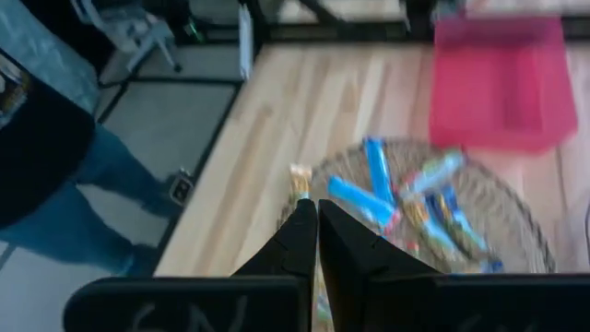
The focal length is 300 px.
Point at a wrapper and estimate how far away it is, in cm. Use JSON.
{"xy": [437, 170], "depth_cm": 45.8}
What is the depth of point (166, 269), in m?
0.510
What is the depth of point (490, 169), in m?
0.458
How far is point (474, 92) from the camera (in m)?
0.536
